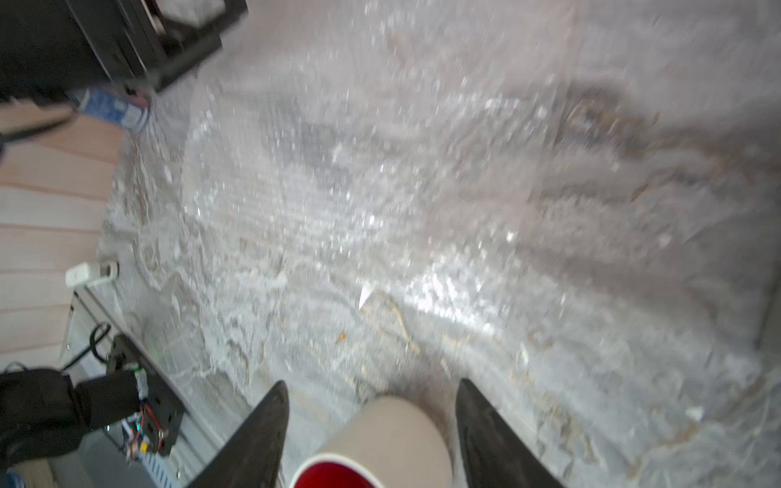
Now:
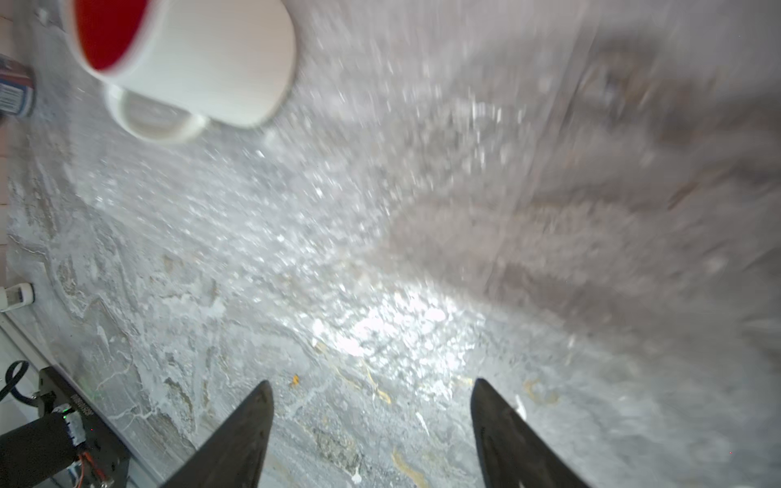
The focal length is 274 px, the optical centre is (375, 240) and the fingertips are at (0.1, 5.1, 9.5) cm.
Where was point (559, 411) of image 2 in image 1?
[554, 355]
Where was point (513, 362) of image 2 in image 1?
[518, 317]
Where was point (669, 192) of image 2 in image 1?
[630, 190]
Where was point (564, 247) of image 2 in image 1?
[557, 229]
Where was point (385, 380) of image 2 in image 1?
[416, 334]
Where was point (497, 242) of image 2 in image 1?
[508, 225]
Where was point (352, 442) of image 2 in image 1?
[386, 387]
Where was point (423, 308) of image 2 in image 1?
[450, 275]
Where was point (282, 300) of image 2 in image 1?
[337, 271]
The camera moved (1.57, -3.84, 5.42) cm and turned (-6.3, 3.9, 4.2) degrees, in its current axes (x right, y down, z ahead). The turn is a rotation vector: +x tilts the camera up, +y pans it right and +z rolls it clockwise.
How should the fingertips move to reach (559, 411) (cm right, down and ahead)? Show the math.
Same point in image 1: (554, 355)
Lens distortion: small
With the camera's turn undone = (554, 355) rotated by (6.3, -3.9, -4.2) degrees = (529, 306)
Parallax in y = 306 − 411 = -105 px
Pixels from centre = 306 − 240 = 66 px
Depth = (focal length × move down − pixels from centre × move ahead) / parallax = (274 × (-3.84) − 66 × 5.42) / (-105) = (-1052.16 − 357.72) / (-105) = -1409.88 / (-105) = 13.4 cm
Right of the camera ≈ 9.1 cm
Down from the camera ≈ 7.9 cm
Offset = (right, down, depth) − fingertips = (9.1, 7.9, 13.4) − (0.1, 5.1, 9.5) = (9.0, 2.8, 3.9) cm
Would the fingertips close on that exact spot? no
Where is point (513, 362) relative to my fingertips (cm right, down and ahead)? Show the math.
Same point in image 1: (518, 317)
Lens distortion: small
With the camera's turn undone = (518, 317) rotated by (6.3, -3.9, -4.2) degrees = (496, 274)
Parallax in y = 274 − 362 = -88 px
Pixels from centre = 274 − 240 = 34 px
Depth = (focal length × move down − pixels from centre × move ahead) / parallax = (274 × (-3.84) − 34 × 5.42) / (-88) = (-1052.16 − 184.28) / (-88) = -1236.44 / (-88) = 14.1 cm
Right of the camera ≈ 7.2 cm
Down from the camera ≈ 5.9 cm
Offset = (right, down, depth) − fingertips = (7.2, 5.9, 14.1) − (0.1, 5.1, 9.5) = (7.1, 0.8, 4.6) cm
Would the fingertips close on that exact spot? no
